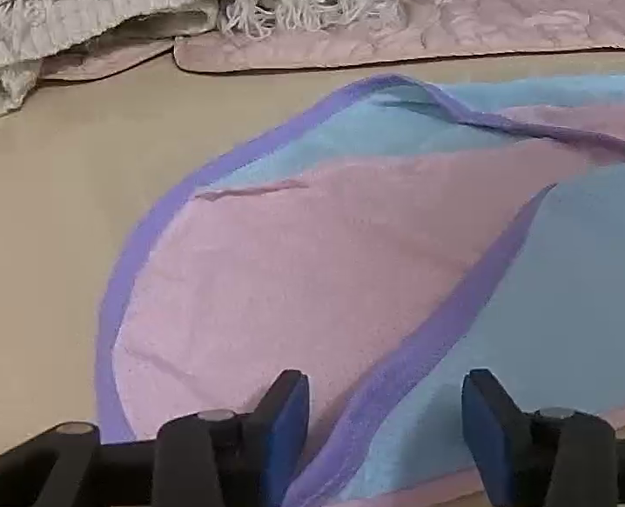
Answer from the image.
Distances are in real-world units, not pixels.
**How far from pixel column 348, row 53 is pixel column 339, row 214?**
16.6 cm

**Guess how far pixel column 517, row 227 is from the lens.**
22.9 cm

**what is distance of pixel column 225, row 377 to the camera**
18.6 cm

